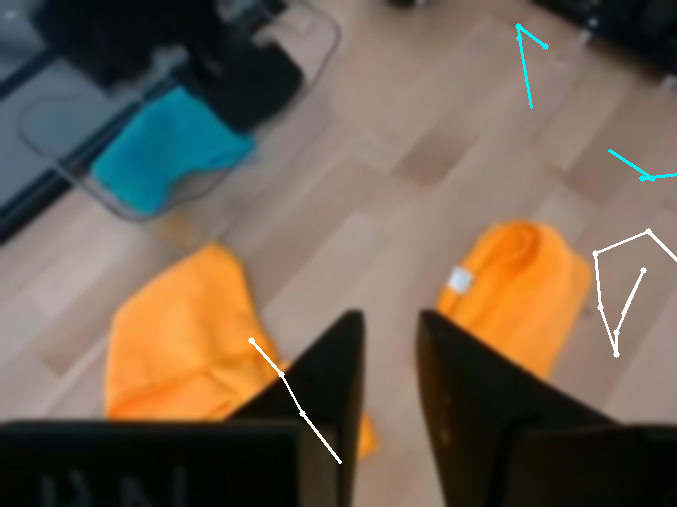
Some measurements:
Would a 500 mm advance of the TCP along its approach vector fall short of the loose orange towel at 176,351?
No
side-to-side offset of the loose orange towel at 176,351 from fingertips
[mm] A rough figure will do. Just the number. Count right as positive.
-153
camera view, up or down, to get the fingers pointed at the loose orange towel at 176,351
down
